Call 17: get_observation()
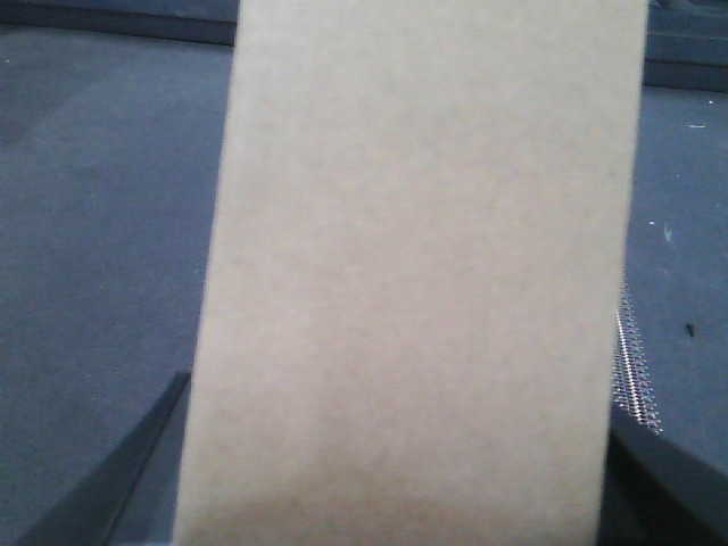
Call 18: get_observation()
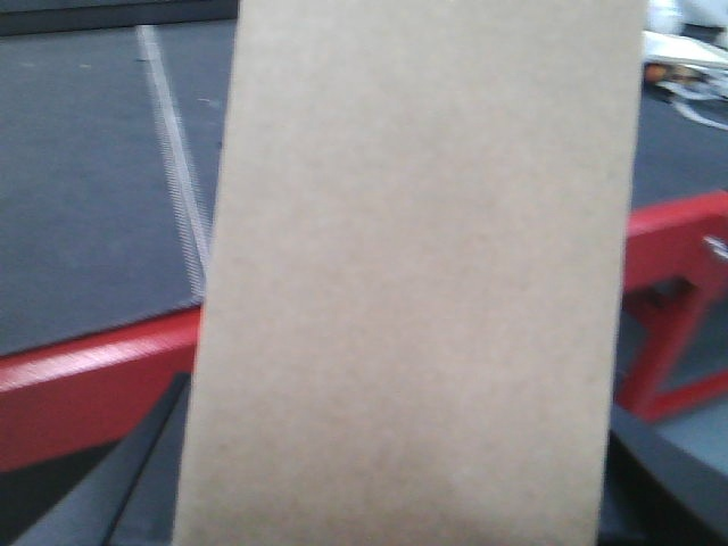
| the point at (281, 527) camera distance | 7 centimeters |
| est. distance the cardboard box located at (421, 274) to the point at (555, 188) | 2 centimeters |
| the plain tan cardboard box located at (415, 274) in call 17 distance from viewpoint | 7 centimeters |
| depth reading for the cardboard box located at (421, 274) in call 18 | 7 centimeters |
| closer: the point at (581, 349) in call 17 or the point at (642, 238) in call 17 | The point at (581, 349) in call 17 |
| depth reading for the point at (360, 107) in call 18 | 7 centimeters |
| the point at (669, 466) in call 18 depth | 7 centimeters |
